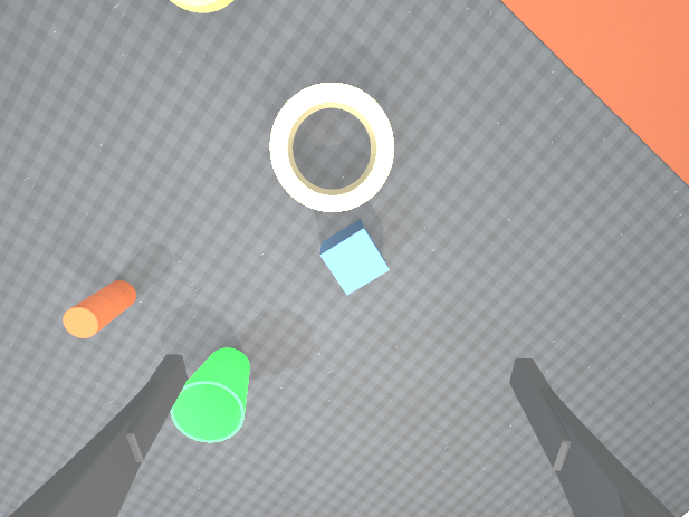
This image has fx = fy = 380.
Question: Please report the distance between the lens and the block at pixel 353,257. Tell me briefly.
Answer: Around 351 mm.

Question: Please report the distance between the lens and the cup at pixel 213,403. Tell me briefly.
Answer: Around 405 mm.

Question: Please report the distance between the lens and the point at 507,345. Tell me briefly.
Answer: Around 437 mm.

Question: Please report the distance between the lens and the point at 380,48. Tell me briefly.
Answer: Around 346 mm.

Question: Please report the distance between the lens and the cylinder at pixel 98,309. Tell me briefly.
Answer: Around 341 mm.

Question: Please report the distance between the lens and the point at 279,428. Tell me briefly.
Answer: Around 458 mm.

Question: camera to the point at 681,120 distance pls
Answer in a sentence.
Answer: The camera is 1266 mm from the point at 681,120.

